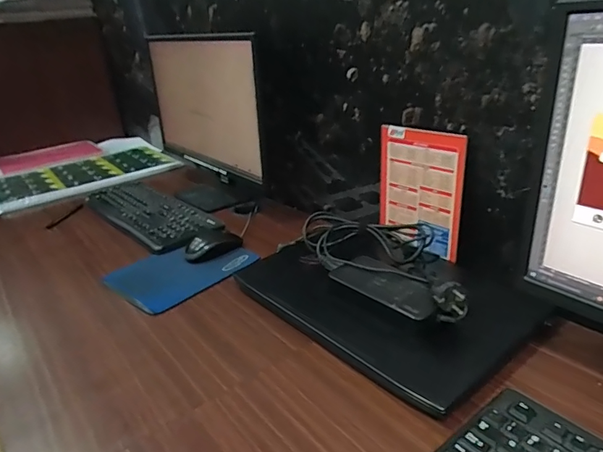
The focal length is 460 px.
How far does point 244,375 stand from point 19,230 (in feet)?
2.499

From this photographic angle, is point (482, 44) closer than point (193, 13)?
Yes

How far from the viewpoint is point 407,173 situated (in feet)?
2.353

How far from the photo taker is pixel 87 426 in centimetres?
48.0

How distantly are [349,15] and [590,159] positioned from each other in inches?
18.40

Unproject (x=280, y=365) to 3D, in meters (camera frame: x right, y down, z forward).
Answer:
(-0.025, 0.167, 0.543)

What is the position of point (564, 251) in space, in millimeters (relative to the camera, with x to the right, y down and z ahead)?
(265, 25, 461)

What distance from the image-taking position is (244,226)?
35.61 inches

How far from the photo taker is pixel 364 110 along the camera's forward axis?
78.9 centimetres

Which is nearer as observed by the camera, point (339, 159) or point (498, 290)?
point (498, 290)

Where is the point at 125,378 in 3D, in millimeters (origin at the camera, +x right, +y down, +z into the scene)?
(-208, 179, 537)

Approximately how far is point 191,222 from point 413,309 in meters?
0.528

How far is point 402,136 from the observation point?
70.8 centimetres

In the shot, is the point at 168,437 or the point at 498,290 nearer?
the point at 168,437

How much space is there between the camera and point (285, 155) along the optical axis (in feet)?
3.274

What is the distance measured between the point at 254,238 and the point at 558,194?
0.548 metres

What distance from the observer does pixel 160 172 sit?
130.5 cm

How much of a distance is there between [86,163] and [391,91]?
1089 mm

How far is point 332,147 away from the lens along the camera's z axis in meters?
0.884

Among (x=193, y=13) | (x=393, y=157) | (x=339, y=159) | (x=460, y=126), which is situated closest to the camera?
(x=460, y=126)

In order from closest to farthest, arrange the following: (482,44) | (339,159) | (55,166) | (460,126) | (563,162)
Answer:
(563,162)
(482,44)
(460,126)
(339,159)
(55,166)

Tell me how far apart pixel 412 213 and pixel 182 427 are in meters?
0.459

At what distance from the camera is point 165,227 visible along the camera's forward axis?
2.955ft
